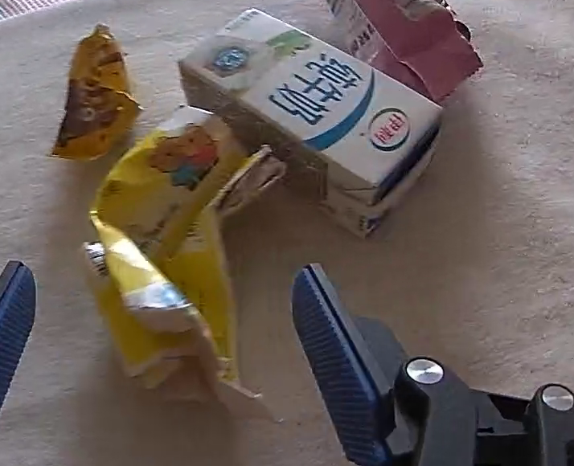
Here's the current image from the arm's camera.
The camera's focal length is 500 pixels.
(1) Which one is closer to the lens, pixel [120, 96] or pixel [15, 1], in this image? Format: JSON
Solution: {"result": "pixel [120, 96]"}
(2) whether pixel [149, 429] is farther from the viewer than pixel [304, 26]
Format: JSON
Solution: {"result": false}
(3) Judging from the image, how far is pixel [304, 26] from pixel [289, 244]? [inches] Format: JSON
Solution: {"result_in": 5.7}
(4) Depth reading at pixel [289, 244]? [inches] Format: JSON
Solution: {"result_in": 8.1}
